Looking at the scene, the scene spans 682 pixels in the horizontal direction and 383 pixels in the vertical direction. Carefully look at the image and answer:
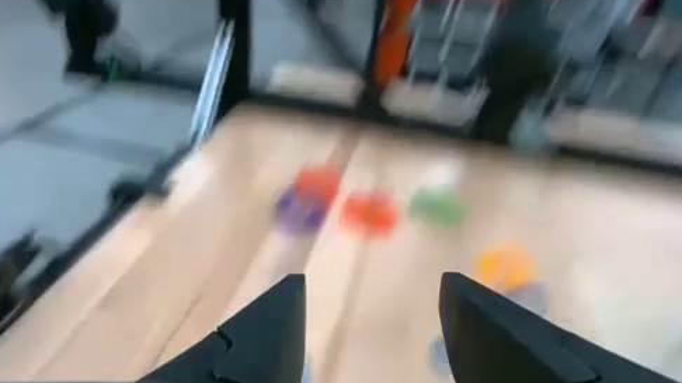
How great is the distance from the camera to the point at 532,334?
72 mm

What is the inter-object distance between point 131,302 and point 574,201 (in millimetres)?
474

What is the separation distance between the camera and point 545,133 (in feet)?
1.992

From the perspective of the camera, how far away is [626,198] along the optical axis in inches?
21.41

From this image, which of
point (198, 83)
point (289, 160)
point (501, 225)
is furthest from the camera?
point (198, 83)

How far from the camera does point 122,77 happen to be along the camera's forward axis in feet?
2.236

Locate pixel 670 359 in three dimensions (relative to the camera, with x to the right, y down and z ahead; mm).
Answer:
(252, 129, 346)

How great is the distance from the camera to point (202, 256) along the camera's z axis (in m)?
0.389

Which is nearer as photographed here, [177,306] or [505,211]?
[177,306]

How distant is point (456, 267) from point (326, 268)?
11.9cm

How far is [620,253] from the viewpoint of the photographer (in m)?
0.453

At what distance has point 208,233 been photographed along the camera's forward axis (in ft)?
1.360

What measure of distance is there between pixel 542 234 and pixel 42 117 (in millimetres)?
2456

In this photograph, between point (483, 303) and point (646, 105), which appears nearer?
point (483, 303)

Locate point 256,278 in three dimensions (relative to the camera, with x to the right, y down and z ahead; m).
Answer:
(-0.071, 0.073, 0.373)

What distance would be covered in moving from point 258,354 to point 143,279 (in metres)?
0.332

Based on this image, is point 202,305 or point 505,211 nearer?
point 202,305

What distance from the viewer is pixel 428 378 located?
31.0 centimetres

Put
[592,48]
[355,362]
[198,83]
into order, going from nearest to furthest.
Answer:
[355,362] < [198,83] < [592,48]

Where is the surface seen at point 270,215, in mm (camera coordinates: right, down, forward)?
(-71, 24, 449)

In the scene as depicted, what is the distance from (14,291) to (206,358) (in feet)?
1.086

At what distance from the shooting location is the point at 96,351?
0.984 ft

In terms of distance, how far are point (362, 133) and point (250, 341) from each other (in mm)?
562
